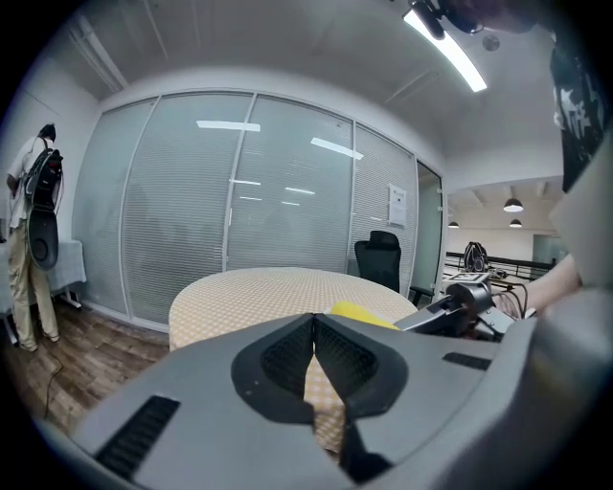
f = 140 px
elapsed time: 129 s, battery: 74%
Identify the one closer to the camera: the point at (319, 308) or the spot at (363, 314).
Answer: The spot at (363, 314).
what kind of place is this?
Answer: an office-like room with glass partitions
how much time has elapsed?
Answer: 129 seconds have elapsed.
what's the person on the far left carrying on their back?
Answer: it's a large black bag or case worn like a backpack.
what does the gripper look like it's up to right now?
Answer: its jaws are closed over the table with nothing clearly held, so the exact task isn't clear.
